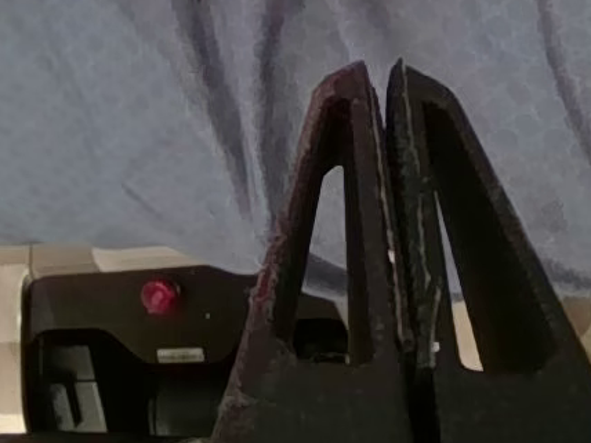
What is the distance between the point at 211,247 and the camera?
0.32 m

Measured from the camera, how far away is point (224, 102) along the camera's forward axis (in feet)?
0.86

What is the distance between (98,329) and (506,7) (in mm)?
573

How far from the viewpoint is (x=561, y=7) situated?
0.21 m

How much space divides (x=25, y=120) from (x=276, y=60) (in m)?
0.10

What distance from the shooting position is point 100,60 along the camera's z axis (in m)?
0.27

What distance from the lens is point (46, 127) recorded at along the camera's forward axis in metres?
0.29

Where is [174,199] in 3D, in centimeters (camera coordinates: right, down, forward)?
(-3.9, -0.8, 29.2)

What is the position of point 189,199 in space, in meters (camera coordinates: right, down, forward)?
(-0.034, -0.008, 0.289)

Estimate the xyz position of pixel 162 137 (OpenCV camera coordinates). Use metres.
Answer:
(-0.041, -0.026, 0.272)

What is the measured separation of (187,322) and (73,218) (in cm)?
37.3

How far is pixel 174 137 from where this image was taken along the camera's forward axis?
270mm

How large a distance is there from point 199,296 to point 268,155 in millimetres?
420

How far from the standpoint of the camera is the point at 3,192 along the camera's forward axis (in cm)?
32.3

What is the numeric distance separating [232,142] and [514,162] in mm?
83

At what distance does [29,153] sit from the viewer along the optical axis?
0.30 metres

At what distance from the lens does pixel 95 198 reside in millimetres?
306

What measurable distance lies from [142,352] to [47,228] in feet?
1.29
